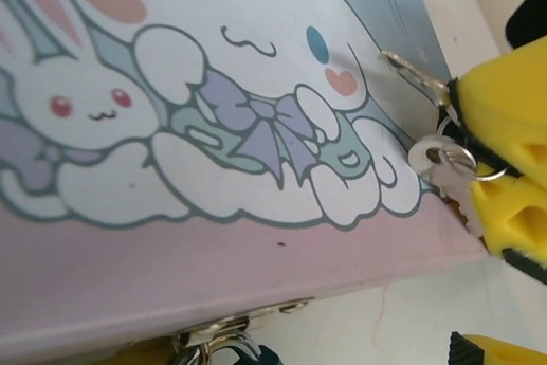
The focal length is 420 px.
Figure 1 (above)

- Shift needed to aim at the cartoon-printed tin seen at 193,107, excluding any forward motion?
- Left 1.8 centimeters, up 6.0 centimeters.
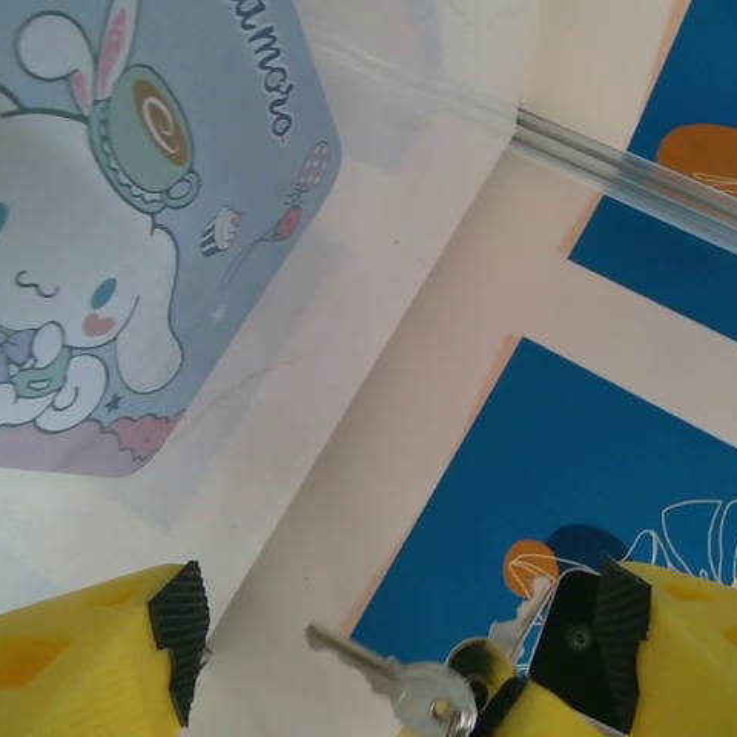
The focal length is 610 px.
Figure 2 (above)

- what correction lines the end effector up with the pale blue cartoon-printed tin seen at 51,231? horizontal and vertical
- Left 6.8 centimeters, up 4.4 centimeters.
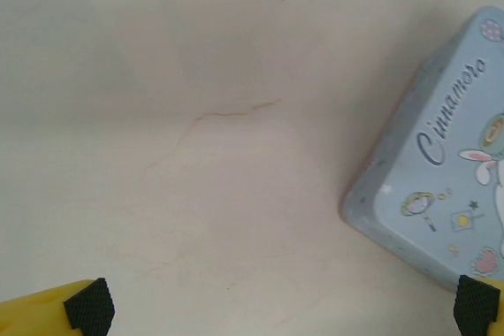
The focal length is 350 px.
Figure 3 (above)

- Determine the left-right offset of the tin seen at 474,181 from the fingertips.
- Right 11.9 centimeters.
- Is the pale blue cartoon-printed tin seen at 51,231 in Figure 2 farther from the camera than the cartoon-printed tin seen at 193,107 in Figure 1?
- Yes.
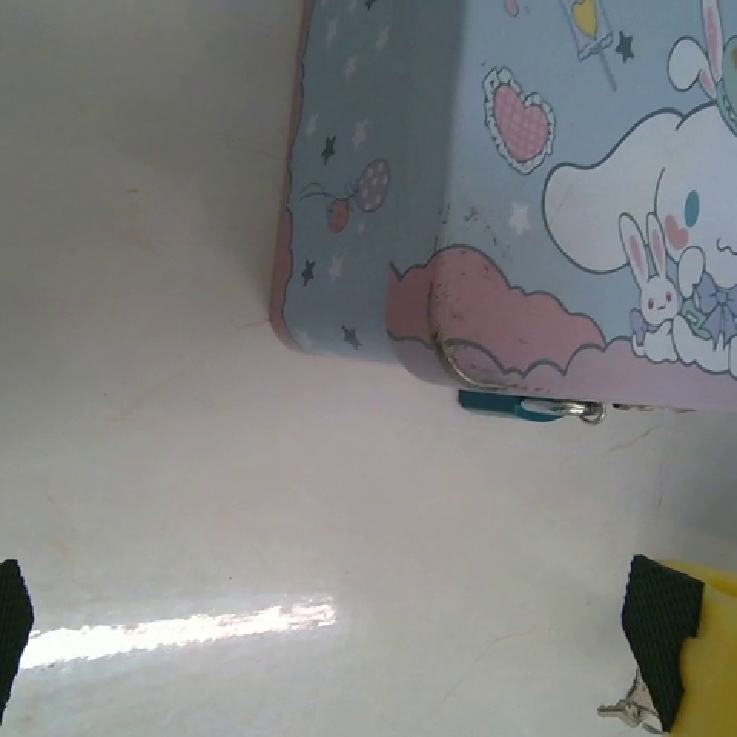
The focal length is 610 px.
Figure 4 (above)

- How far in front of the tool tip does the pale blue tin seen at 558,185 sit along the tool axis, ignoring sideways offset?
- 5.3 centimeters.
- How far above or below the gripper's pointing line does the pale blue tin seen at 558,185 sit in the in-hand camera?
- Up 5.2 centimeters.
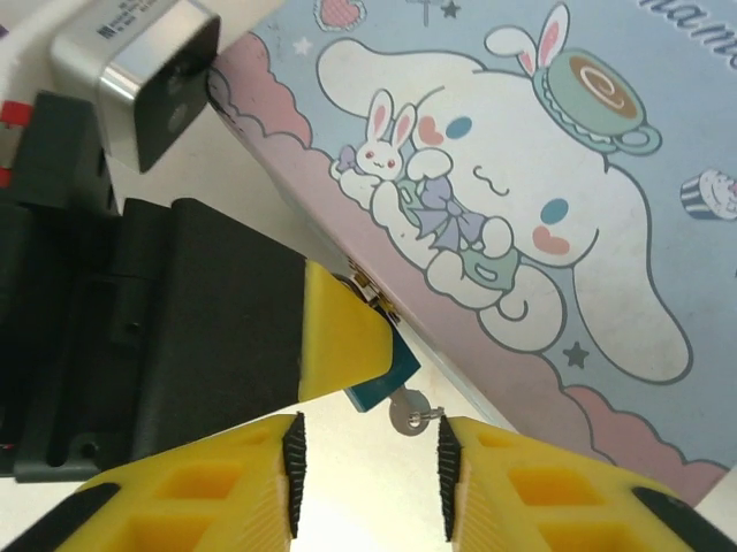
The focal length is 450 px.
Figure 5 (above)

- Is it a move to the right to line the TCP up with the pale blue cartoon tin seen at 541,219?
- Yes.
